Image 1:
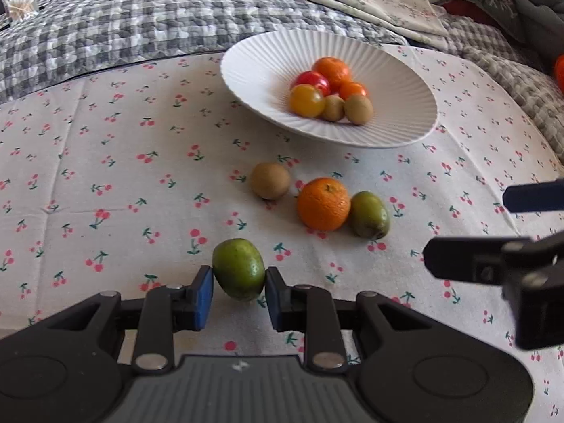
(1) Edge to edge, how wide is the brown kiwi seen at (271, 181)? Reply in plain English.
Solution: Somewhere near 3.1 cm.
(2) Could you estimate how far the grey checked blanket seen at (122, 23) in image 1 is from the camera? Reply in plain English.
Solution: It's 33.0 cm away.
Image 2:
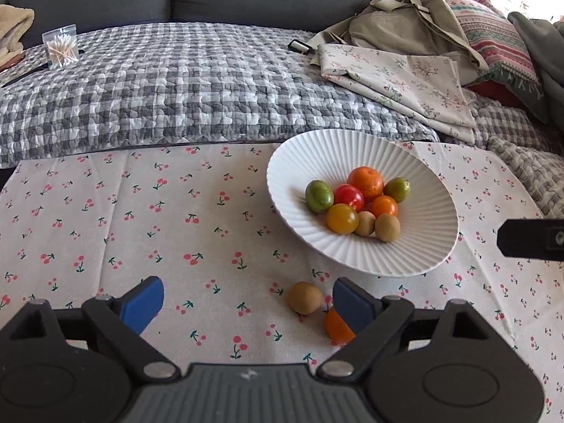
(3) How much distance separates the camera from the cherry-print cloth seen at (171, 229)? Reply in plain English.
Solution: Maybe 29.7 cm.
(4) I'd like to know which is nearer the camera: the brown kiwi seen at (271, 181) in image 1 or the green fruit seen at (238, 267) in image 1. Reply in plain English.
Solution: The green fruit, it seems.
